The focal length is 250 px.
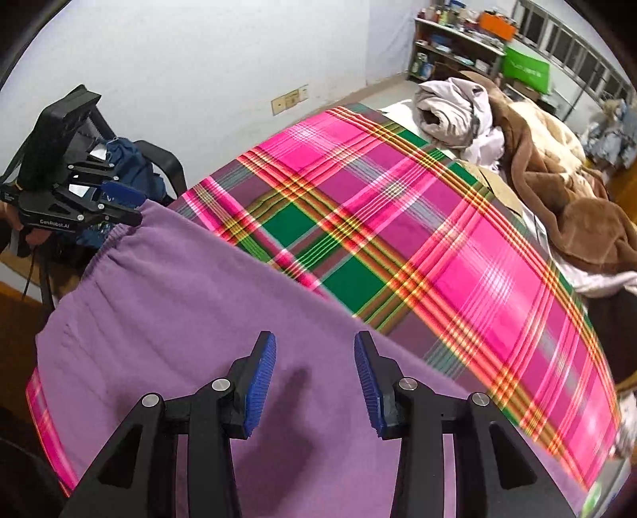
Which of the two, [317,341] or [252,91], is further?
[252,91]

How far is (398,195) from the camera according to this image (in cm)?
21.7

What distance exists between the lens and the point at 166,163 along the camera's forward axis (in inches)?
17.91

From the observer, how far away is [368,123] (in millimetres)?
265

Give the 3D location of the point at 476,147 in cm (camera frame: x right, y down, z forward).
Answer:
(46.2, -36.6, 53.0)

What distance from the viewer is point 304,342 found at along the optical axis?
0.17 m

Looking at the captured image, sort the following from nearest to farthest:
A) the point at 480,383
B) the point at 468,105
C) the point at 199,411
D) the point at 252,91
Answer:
the point at 199,411 < the point at 480,383 < the point at 468,105 < the point at 252,91

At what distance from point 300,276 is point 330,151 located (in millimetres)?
148

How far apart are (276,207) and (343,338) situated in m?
0.13

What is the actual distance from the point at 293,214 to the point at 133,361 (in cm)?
18.9

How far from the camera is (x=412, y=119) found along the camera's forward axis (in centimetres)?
61.2

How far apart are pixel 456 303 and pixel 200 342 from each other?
202 mm

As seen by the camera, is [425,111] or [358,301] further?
[425,111]

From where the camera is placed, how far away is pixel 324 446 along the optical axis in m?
0.14

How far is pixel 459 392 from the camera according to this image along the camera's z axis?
0.472 feet

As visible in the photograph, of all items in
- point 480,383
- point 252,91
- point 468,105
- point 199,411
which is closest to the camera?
point 199,411

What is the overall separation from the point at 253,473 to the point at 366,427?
8.7 cm

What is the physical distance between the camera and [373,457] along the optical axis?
0.13 m

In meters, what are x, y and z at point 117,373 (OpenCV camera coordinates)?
(-0.168, 0.084, 0.144)

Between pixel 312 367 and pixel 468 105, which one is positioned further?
pixel 468 105

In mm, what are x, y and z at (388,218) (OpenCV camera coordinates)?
(63, -48, 207)

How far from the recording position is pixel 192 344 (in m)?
0.16

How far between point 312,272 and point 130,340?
16.6 cm
